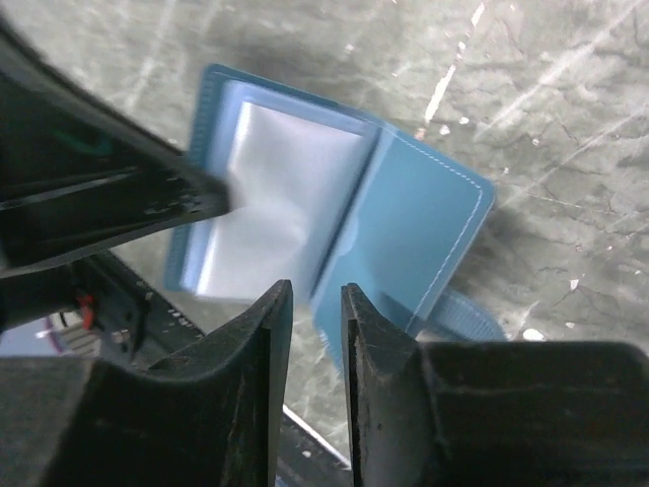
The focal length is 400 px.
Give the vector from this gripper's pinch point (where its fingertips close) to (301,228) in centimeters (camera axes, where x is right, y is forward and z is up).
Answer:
(-1.0, 2.9, 2.2)

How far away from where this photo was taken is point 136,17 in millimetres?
248

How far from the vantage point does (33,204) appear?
0.133 m

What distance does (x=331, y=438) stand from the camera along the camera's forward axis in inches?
9.74

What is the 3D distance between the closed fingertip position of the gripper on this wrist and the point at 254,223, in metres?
0.046

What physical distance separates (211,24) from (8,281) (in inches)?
9.40

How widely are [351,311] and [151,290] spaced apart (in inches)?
9.73

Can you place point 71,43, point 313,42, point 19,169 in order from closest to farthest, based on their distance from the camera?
point 19,169 → point 313,42 → point 71,43

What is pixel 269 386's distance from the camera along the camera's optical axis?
0.102 meters

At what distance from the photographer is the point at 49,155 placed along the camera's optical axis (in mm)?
132

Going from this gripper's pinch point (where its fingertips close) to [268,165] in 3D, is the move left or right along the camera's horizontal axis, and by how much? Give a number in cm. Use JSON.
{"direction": "left", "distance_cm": 2.3}

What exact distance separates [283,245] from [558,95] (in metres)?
0.125

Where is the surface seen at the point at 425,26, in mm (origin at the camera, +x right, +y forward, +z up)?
(39, 164, 88)

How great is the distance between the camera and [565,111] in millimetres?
146

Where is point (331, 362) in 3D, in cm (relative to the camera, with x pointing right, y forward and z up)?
(-0.1, 23.2, -7.1)

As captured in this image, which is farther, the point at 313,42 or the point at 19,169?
the point at 313,42

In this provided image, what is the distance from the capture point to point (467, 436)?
0.029m

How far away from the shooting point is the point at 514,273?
0.169 meters

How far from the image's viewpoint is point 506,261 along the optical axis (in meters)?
0.169

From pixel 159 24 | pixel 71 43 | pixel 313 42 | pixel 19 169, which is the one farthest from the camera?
pixel 71 43

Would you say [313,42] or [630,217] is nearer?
[630,217]

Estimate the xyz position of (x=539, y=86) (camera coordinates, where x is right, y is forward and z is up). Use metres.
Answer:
(0.078, 0.148, 0.058)

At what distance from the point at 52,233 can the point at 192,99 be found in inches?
5.17

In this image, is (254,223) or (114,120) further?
(254,223)

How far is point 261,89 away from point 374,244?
7.2 cm

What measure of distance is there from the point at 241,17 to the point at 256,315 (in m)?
0.172

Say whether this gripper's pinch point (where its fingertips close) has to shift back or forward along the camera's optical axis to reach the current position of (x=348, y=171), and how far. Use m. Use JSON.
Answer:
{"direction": "forward", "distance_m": 0.020}
